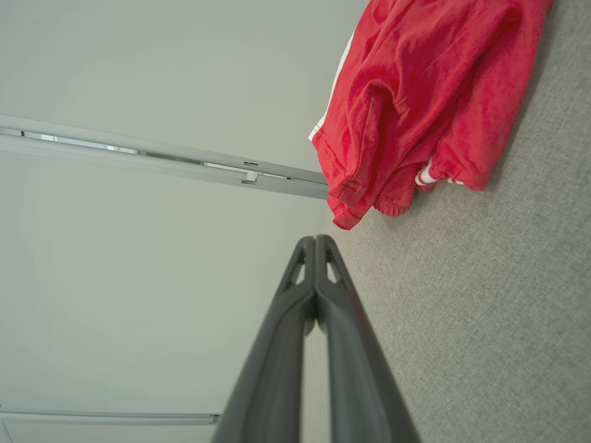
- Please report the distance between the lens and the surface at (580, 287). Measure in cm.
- approx. 11.6 centimeters
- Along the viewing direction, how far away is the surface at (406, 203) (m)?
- approx. 0.204 meters
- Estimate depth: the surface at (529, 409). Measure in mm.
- approx. 131 millimeters
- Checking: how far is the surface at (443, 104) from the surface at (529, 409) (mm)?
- approx. 152 millimeters
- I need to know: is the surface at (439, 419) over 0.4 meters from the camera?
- no
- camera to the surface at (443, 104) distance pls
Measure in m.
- approx. 0.158 meters
